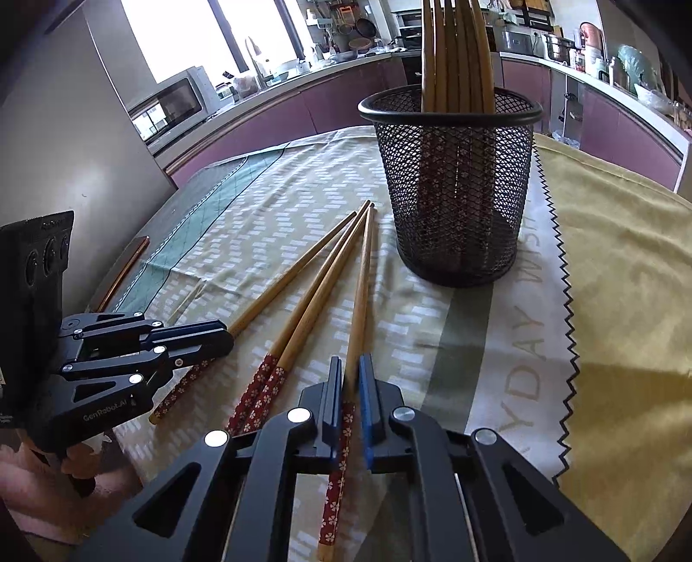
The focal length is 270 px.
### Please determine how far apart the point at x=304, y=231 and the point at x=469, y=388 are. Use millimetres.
Somewhere around 170 mm.

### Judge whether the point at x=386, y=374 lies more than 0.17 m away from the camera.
No.

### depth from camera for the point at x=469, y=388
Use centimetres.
That's 10.7 cm.

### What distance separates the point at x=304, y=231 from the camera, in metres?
About 0.213 m from the camera.

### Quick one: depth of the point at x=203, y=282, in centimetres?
Depth: 21.0 cm.

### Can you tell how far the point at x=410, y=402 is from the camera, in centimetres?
The point at x=410, y=402 sits about 11.3 cm away.

